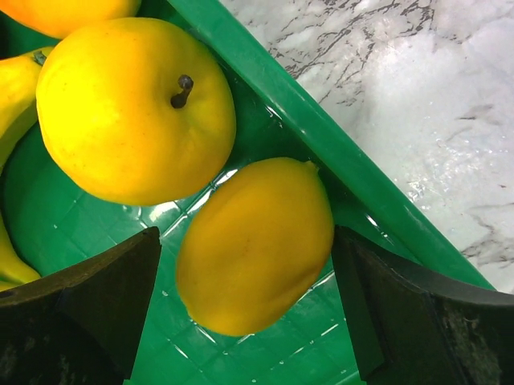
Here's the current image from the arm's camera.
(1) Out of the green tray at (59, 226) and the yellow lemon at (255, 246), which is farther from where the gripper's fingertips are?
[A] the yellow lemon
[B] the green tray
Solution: [B] the green tray
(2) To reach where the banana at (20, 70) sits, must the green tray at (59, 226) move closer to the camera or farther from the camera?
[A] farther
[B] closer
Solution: [B] closer
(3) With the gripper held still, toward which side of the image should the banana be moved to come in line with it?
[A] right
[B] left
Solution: [A] right
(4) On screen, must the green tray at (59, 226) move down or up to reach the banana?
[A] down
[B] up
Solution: [B] up
